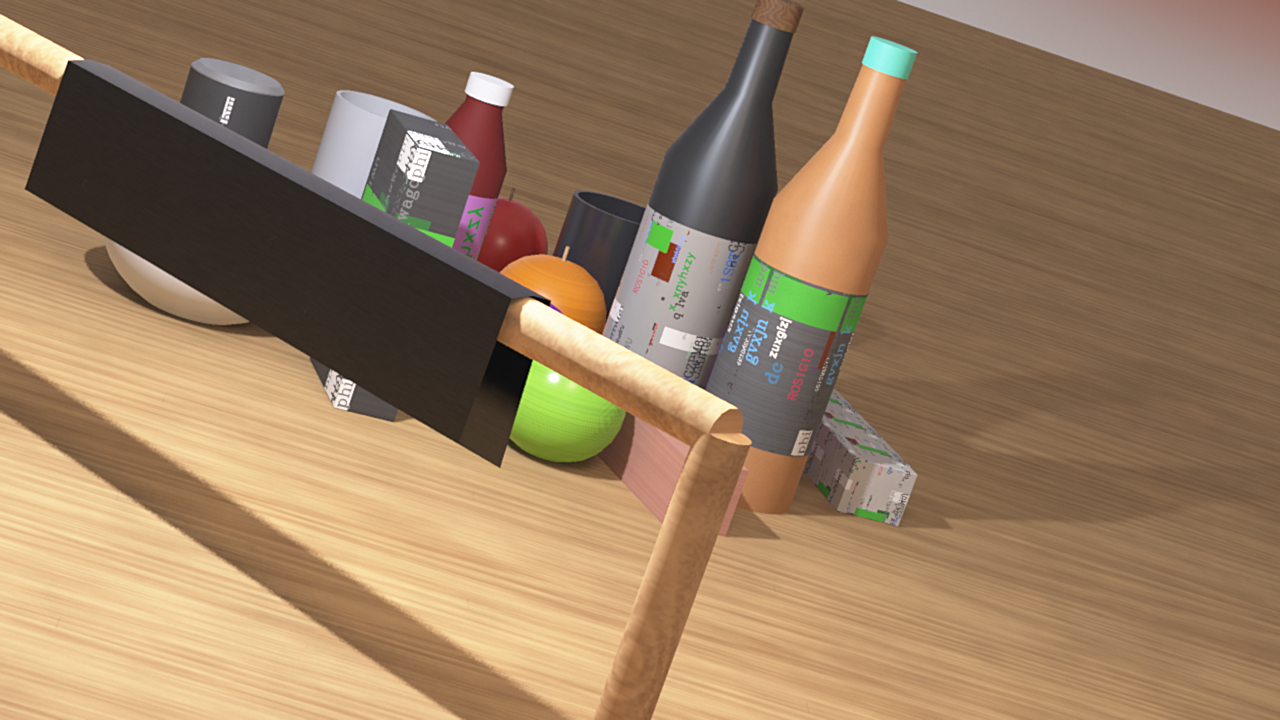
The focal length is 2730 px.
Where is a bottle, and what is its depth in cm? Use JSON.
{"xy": [707, 213], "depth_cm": 171.7}
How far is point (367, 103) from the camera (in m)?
2.007
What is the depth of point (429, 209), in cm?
160.0
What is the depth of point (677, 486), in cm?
114.6
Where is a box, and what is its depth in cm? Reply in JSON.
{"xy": [858, 466], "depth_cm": 177.6}
